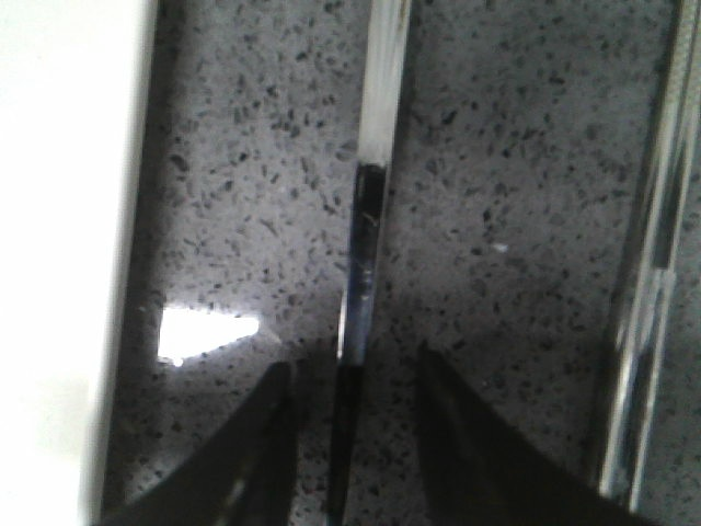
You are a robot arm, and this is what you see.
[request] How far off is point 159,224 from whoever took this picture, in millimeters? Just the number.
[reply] 123
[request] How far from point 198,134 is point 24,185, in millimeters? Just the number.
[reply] 40
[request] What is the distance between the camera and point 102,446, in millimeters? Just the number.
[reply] 119
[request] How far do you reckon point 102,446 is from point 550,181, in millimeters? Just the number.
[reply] 115
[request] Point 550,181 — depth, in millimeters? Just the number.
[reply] 121
